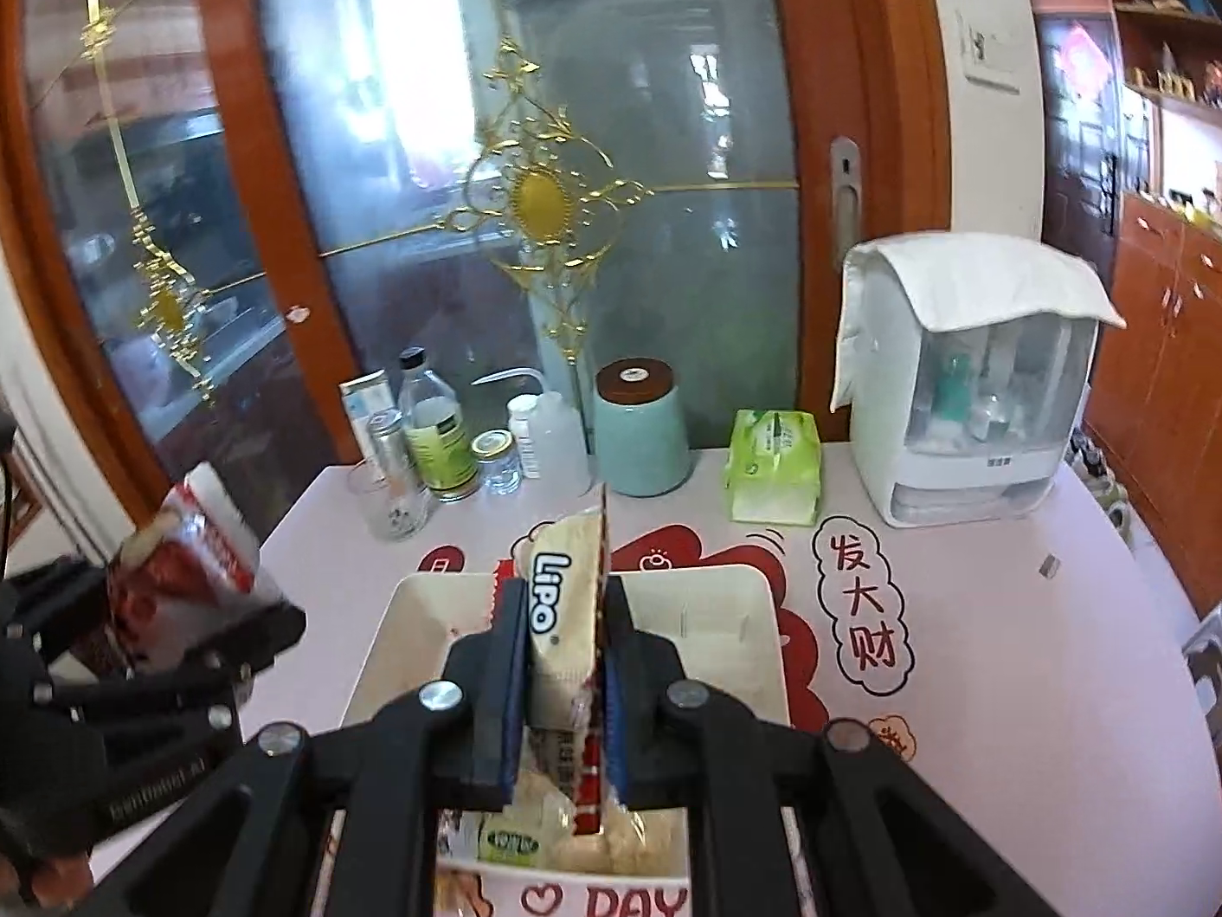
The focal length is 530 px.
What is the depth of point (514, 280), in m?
0.611
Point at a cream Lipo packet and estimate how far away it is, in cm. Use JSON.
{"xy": [561, 622], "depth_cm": 9.8}
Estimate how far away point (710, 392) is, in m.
0.666
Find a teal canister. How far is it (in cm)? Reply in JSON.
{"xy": [639, 429], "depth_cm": 56.2}
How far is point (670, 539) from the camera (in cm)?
55.3
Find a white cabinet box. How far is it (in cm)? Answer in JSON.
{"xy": [971, 397], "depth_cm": 39.6}
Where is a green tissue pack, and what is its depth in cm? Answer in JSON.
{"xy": [774, 464], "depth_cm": 51.3}
